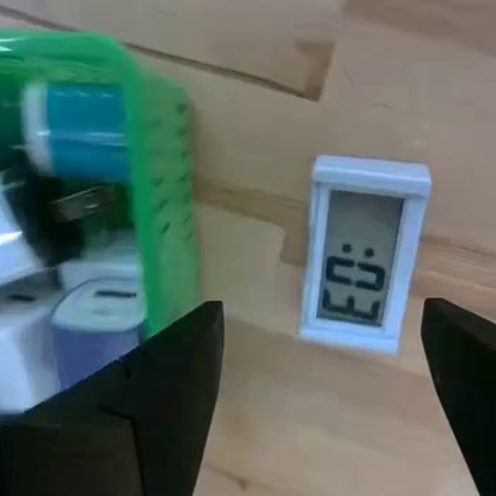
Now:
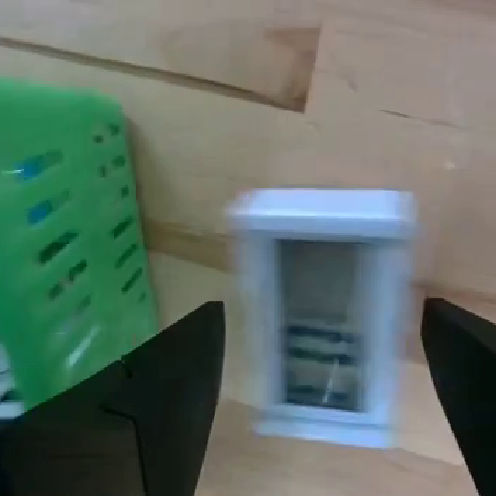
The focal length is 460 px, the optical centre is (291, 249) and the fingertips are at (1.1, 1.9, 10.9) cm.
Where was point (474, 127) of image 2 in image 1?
[433, 116]
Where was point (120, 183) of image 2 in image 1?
[181, 148]
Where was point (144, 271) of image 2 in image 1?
[194, 214]
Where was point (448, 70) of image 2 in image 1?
[418, 77]
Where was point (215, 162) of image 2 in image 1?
[253, 134]
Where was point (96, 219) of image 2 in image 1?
[171, 172]
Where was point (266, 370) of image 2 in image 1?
[312, 289]
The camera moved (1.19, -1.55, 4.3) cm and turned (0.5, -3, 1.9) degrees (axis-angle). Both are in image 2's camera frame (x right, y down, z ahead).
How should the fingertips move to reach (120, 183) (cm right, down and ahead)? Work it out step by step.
Same point in image 1: (181, 148)
Lens distortion: small
Without the rotation = (181, 148) rotated by (-0.5, 3, -1.9) degrees = (203, 157)
Parallax in x = 203 - 120 = 83 px
Pixels from centre = 203 - 291 = -88 px
Depth = (focal length × move right - pixels from centre × move ahead) / parallax = (460 × 1.19 - (-88) × 4.3) / 83 = (547.4 - (-378.4)) / 83 = 925.8 / 83 = 11.2 cm
Right of the camera = (x - centre x) × depth / focal length = (120 - 291) × 11.2 / 460 = -4.2 cm
Down from the camera = (y - centre y) × depth / focal length = (183 - 249) × 11.2 / 460 = -1.6 cm
From the fingertips = (right, down, depth) - fingertips = (-4.2, -1.6, 11.2) - (1.1, 1.9, 10.9) = (-5.3, -3.5, 0.3) cm
If I closed now, would that point be between the fingertips? no
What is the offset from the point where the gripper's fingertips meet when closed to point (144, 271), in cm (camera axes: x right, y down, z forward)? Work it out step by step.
Same point in image 1: (194, 214)
Lens distortion: small
Without the rotation = (194, 214) rotated by (-0.5, 3, -1.9) degrees = (218, 221)
Parallax in x = 218 - 144 = 74 px
Pixels from centre = 218 - 291 = -73 px
Depth = (focal length × move right - pixels from centre × move ahead) / parallax = (460 × 1.19 - (-73) × 4.3) / 74 = (547.4 - (-313.9)) / 74 = 861.3 / 74 = 11.6 cm
Right of the camera = (x - centre x) × depth / focal length = (144 - 291) × 11.6 / 460 = -3.7 cm
Down from the camera = (y - centre y) × depth / focal length = (271 - 249) × 11.6 / 460 = 0.6 cm
From the fingertips = (right, down, depth) - fingertips = (-3.7, 0.6, 11.6) - (1.1, 1.9, 10.9) = (-4.8, -1.3, 0.7) cm
If I closed now, would that point be between the fingertips? maybe
